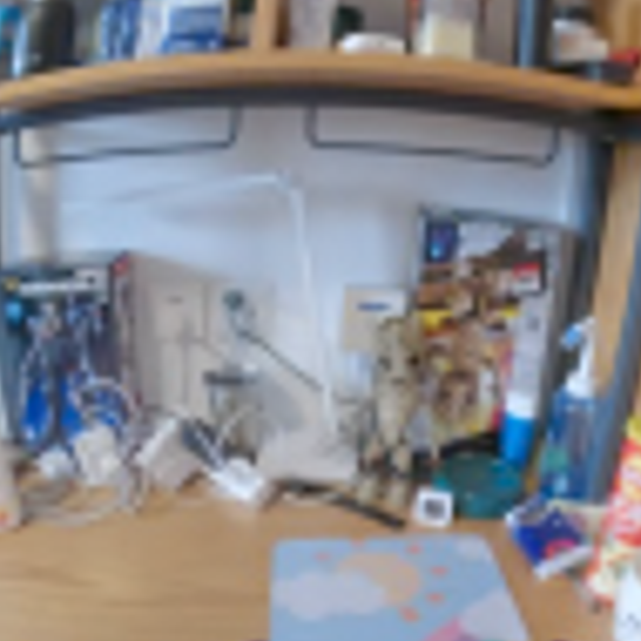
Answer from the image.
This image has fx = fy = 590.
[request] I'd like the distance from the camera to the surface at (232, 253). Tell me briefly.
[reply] Somewhere near 84.1 cm.
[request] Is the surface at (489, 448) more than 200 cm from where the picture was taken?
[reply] No
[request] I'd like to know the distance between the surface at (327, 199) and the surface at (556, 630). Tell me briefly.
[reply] Approximately 62.0 cm.
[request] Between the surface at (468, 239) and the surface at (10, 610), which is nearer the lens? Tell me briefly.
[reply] Closer: the surface at (10, 610)
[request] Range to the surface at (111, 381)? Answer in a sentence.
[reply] The depth is 81.1 cm.
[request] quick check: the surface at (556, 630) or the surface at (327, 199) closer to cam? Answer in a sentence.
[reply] The surface at (556, 630) is the nearer one.
